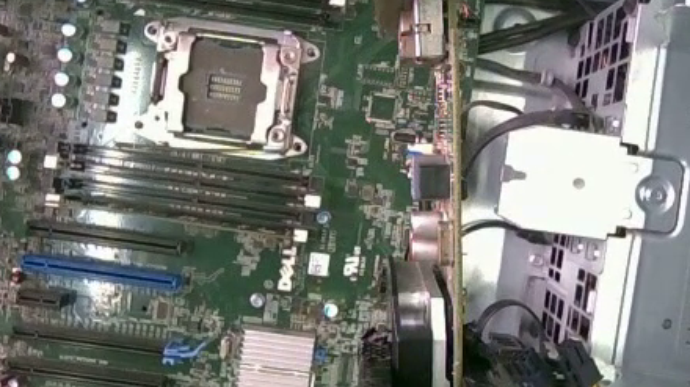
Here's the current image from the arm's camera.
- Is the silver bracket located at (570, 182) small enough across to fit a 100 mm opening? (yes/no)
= Yes.
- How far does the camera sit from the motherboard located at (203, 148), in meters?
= 0.359
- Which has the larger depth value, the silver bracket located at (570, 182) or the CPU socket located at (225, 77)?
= CPU socket
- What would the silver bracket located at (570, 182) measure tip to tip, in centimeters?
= 8.5
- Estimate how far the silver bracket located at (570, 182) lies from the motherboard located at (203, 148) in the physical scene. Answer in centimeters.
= 20.7
